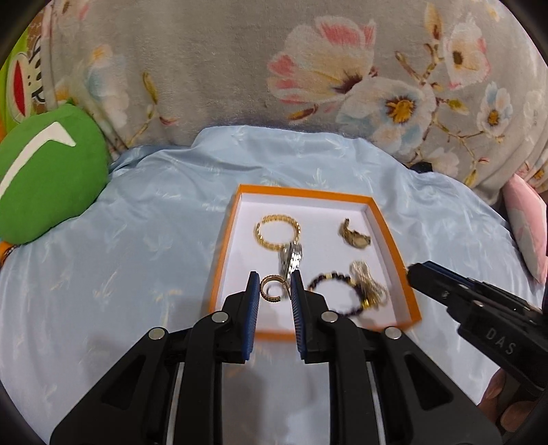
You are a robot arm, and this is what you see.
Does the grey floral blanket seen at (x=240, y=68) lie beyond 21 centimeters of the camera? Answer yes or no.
yes
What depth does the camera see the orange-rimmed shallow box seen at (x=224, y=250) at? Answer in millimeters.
Roughly 217 millimeters.
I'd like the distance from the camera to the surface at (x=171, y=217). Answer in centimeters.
Around 27.2 centimeters.
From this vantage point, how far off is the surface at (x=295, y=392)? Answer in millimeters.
Its depth is about 134 millimeters.
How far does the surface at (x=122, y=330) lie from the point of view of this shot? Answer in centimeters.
About 14.9 centimeters.
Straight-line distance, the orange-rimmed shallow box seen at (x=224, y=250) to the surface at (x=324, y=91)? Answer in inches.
About 12.1 inches.
